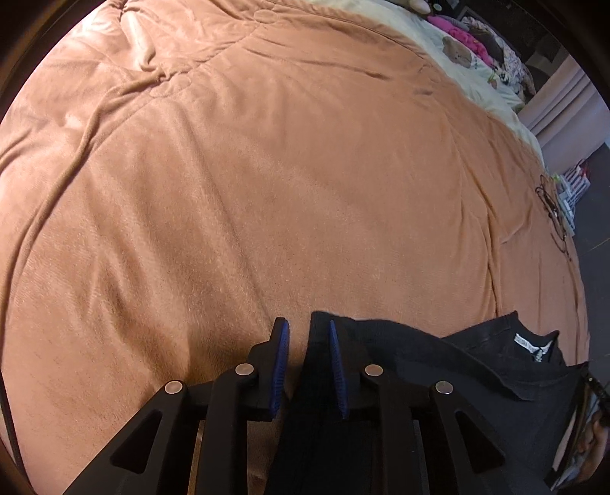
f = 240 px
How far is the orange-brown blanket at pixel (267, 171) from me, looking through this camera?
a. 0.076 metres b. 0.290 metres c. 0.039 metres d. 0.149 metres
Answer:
d. 0.149 metres
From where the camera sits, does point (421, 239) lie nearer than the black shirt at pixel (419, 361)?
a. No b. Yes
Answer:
a. No
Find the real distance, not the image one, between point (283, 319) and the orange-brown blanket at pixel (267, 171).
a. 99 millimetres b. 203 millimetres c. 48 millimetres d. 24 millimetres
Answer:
a. 99 millimetres
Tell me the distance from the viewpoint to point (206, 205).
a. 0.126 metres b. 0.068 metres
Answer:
a. 0.126 metres
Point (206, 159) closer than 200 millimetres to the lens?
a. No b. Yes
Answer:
b. Yes
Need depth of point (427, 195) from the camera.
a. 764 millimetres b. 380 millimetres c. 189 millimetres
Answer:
c. 189 millimetres
